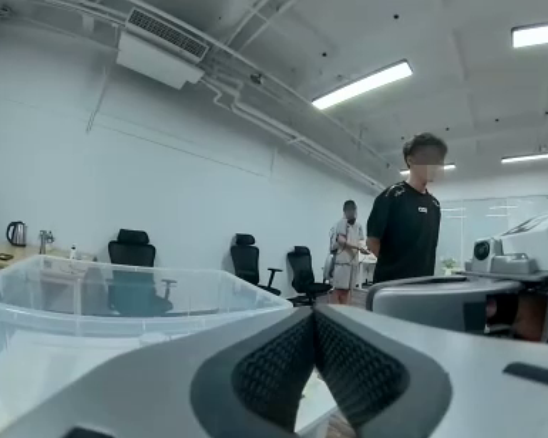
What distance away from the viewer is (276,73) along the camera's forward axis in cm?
298.9

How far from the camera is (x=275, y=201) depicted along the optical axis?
3.728 m

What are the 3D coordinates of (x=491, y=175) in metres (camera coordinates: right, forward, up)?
(5.314, 3.585, 0.980)

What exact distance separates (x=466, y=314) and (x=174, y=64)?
2889mm

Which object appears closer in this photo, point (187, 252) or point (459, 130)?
point (187, 252)

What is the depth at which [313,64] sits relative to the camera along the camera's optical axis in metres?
2.677

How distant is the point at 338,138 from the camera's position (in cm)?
440.5

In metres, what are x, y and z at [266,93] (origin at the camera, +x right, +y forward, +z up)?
(-0.154, 2.862, 1.839)

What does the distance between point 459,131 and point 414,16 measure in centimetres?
329.4

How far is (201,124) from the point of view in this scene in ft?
9.546

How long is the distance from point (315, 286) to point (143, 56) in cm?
399.6

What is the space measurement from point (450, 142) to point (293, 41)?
4122 mm

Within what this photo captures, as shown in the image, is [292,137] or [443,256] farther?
[443,256]

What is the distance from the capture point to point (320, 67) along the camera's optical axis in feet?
8.898

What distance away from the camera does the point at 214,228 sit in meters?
3.049

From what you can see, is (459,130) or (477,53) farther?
(459,130)

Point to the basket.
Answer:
[101,297]

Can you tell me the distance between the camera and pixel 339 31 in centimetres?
200.7
